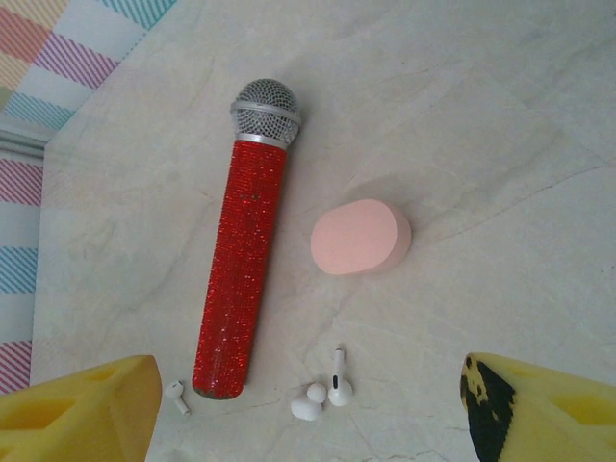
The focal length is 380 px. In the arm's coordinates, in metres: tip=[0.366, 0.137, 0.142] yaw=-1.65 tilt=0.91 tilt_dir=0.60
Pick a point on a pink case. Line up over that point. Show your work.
Pink case: at (361, 236)
Where the gripper would land: (471, 339)
Offset right in the picture ≈ -0.047 m
Offset up in the picture ≈ 0.056 m
Picture right, in the arm's axes = (cos(yaw), sin(yaw)) = (cos(-1.65), sin(-1.65)) = (-0.079, -0.997)
Picture up, in the arm's axes = (-sin(yaw), cos(yaw)) = (0.997, -0.079)
Move = offset right × picture right + offset up × picture up = -0.047 × (-0.079, -0.997) + 0.056 × (0.997, -0.079) = (0.060, 0.042) m
Target = tip + move = (0.366, 0.137) + (0.060, 0.042) = (0.426, 0.179) m
Length of the move = √(0.060² + 0.042²) = 0.073 m
Lined up already (within 0.02 m)? 0.073 ≥ 0.02, so no
